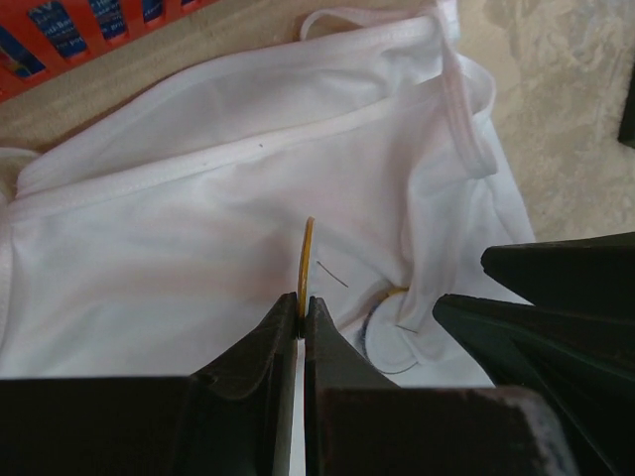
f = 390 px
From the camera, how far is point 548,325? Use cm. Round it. Around 11 centimeters.
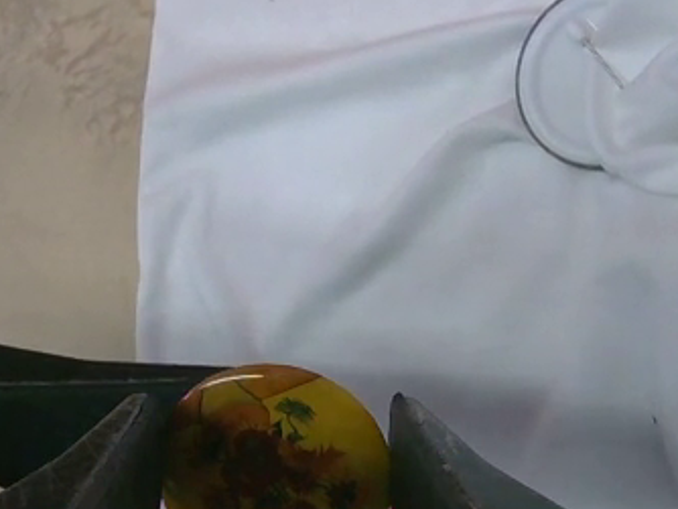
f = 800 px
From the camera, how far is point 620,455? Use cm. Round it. Around 20 centimeters.
